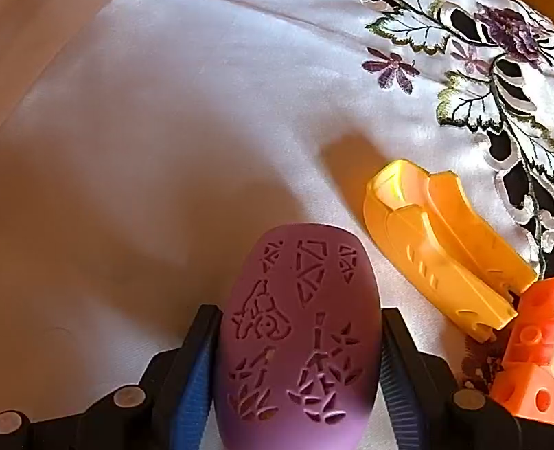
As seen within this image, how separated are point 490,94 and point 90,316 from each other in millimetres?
212

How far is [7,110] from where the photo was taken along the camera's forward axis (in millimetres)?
132

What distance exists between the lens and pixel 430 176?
13.7 cm

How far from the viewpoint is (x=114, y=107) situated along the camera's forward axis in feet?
0.475

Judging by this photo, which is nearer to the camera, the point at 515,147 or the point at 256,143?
the point at 256,143

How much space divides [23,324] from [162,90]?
9.8 cm

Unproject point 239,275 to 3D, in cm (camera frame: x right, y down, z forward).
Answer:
(-1.0, 1.4, 11.5)

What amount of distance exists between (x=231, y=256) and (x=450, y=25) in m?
0.193

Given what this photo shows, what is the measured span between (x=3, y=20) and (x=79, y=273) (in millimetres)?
130

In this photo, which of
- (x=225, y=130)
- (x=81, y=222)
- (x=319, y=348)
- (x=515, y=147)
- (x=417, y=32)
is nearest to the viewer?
(x=319, y=348)

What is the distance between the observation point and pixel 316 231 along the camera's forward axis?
118 mm

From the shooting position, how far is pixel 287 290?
10.5cm

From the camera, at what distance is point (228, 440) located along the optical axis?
0.319 feet

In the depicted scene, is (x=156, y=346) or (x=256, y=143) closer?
(x=156, y=346)

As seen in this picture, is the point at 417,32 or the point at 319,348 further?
the point at 417,32

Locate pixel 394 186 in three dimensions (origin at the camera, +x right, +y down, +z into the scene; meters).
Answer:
(0.039, -0.013, 0.135)

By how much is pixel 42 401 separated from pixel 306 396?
2.97 inches

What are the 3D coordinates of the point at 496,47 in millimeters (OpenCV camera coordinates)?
(136, -110, 220)

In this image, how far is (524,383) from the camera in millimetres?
112

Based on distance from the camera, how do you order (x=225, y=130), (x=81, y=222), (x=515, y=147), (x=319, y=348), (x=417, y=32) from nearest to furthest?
1. (x=319, y=348)
2. (x=81, y=222)
3. (x=225, y=130)
4. (x=515, y=147)
5. (x=417, y=32)

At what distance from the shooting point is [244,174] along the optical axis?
147 millimetres

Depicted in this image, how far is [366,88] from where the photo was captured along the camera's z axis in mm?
179
